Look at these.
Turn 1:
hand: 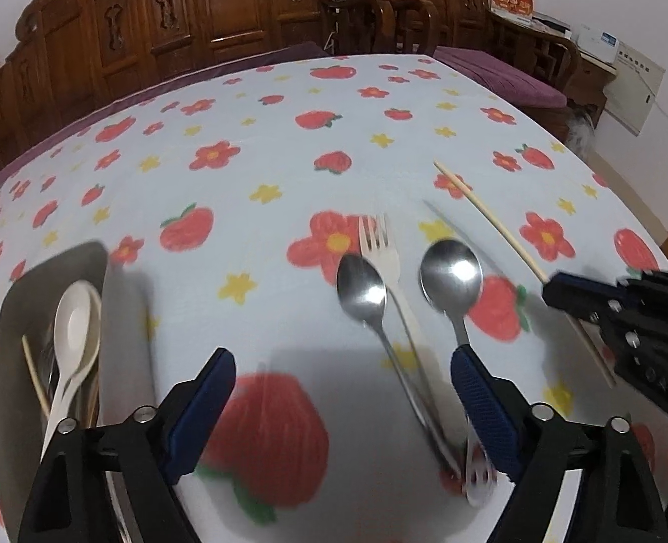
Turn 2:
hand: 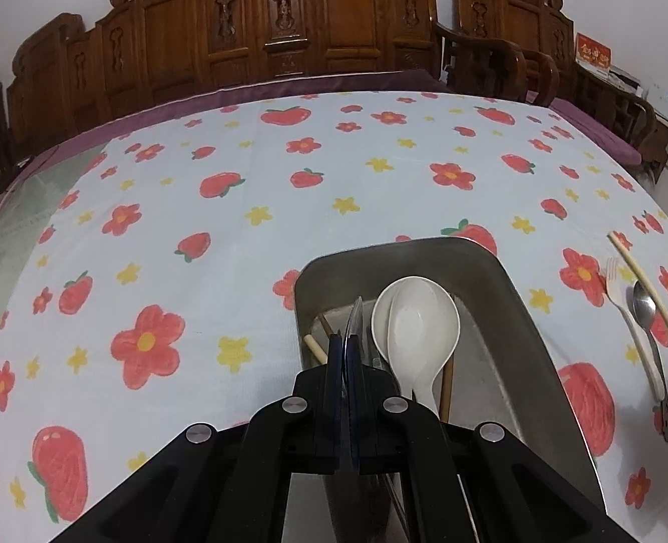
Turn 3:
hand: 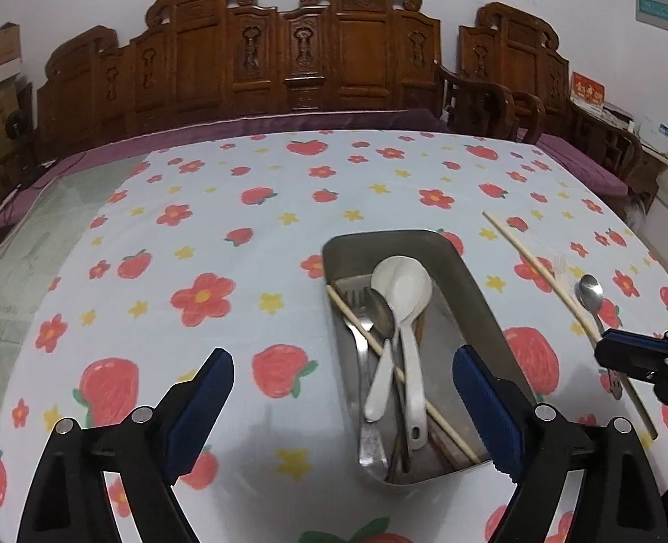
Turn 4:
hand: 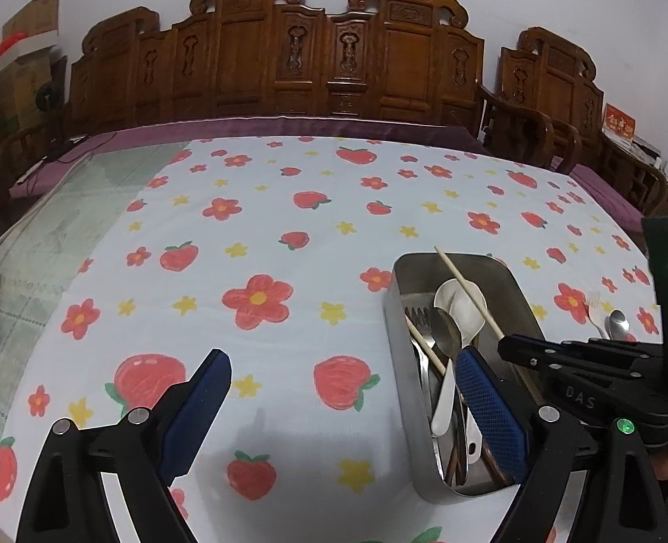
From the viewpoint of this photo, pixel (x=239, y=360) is 246 mm away.
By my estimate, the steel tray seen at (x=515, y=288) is 254 mm from the camera.
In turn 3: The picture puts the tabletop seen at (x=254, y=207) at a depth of 409 mm.
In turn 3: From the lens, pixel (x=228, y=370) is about 109 mm away.
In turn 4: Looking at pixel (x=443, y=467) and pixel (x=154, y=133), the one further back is pixel (x=154, y=133).
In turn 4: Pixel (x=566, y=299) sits 313 mm from the camera.
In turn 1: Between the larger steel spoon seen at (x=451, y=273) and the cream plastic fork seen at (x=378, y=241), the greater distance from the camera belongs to the cream plastic fork.
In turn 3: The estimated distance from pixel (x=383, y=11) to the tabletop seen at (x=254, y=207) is 1190 mm.
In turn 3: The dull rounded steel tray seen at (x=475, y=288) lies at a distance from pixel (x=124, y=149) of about 1347 mm.
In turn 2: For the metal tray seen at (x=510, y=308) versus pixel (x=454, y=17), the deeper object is pixel (x=454, y=17).
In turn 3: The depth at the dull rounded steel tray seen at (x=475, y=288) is 232 mm.
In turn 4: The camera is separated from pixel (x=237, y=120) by 1086 mm.
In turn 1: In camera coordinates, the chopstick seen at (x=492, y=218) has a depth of 186 mm.
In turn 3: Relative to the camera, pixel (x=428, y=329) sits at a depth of 265 mm.
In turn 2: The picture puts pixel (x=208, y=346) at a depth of 196 mm.
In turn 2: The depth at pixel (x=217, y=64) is 908 mm.
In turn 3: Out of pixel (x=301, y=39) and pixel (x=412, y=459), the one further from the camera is pixel (x=301, y=39).
